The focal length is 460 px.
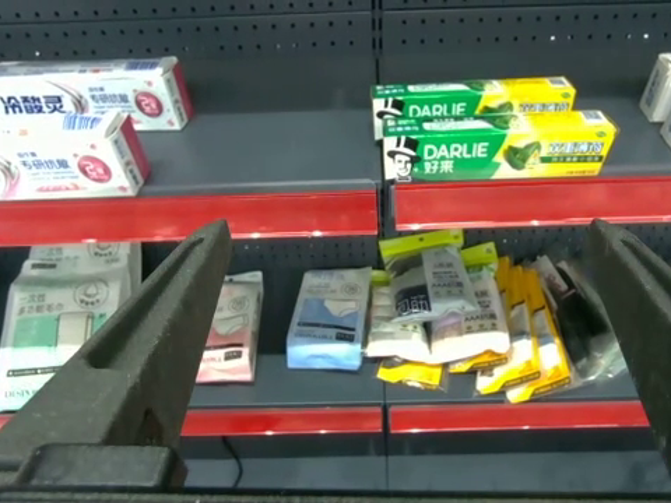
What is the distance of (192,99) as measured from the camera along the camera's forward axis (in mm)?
563

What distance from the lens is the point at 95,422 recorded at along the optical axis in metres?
0.075

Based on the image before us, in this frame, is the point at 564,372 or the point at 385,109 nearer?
the point at 385,109

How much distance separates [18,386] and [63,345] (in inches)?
3.28

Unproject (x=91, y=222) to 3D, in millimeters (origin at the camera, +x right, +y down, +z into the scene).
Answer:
(-221, -26, 441)

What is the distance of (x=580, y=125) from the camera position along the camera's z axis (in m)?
0.362

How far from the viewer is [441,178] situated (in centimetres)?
39.3

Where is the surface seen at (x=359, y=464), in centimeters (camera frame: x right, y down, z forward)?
(5.4, 46.7, 101.3)

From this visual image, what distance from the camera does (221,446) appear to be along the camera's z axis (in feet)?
3.485

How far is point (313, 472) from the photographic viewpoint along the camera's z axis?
39.83 inches

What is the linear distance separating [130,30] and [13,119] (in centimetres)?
30.9

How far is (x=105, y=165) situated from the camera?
0.405 m

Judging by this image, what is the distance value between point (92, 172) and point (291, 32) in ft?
1.131

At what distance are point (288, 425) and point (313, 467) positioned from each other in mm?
357

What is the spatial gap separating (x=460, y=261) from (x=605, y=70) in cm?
35.9

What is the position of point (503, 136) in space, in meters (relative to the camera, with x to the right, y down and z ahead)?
(0.135, -0.092, 0.366)

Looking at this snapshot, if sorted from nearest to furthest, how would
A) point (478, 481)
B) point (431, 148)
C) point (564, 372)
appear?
point (431, 148)
point (564, 372)
point (478, 481)

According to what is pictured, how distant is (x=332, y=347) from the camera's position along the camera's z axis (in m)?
0.734

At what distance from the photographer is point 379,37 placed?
2.032ft

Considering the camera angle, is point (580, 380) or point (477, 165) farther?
point (580, 380)

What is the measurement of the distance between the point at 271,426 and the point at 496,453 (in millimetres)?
540

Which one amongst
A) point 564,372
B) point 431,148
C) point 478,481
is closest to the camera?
point 431,148
